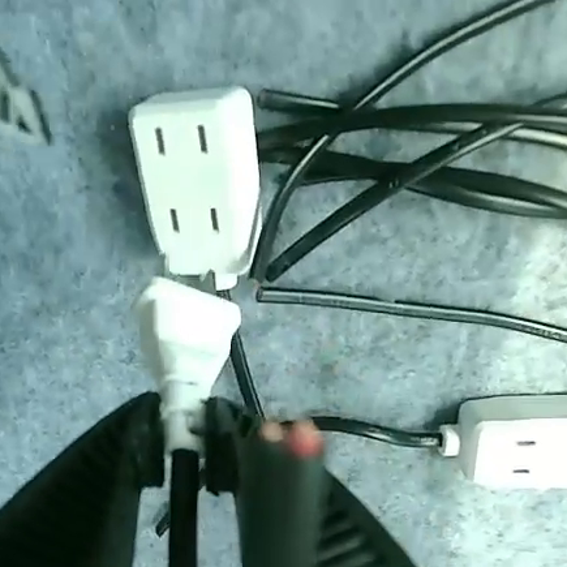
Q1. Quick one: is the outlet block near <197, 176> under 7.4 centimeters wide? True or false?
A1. True

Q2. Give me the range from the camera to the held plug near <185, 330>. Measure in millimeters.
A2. 137 millimeters

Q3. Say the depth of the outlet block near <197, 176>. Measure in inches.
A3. 6.1 inches

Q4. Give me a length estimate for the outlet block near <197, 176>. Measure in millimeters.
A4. 50 millimeters

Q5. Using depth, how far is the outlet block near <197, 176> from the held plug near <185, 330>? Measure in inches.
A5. 1.7 inches

